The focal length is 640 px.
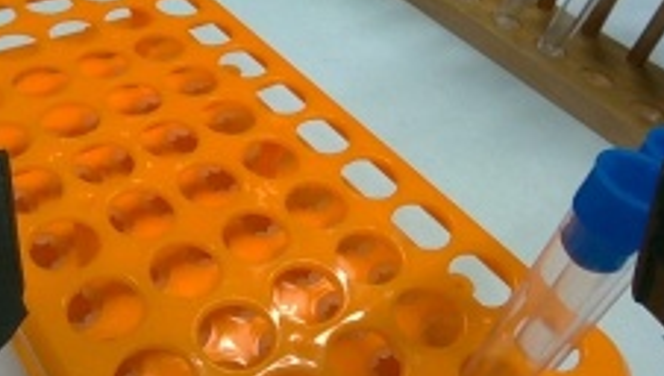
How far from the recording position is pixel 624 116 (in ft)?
1.061

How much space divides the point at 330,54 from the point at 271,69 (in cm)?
10.8

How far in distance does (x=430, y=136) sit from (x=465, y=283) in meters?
0.132

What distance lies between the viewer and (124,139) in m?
0.190

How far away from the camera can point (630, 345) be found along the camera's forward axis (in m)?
0.243

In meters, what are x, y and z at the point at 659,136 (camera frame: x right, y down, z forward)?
(0.060, -0.010, 0.124)

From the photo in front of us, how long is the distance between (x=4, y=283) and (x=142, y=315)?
0.075 m

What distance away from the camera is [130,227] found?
173 mm

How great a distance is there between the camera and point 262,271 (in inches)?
6.58

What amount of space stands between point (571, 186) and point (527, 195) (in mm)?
25

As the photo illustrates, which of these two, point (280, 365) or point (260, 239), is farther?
point (260, 239)

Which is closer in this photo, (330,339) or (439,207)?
(330,339)

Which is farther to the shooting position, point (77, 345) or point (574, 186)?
point (574, 186)

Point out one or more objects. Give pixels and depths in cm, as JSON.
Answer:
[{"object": "rack", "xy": [204, 183], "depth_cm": 19.1}, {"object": "tube", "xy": [586, 254], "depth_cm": 12.3}]

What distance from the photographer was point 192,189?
7.41 inches

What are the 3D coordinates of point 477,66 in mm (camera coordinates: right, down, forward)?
(79, -67, 357)

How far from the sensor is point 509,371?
0.498 ft

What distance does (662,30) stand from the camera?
348mm
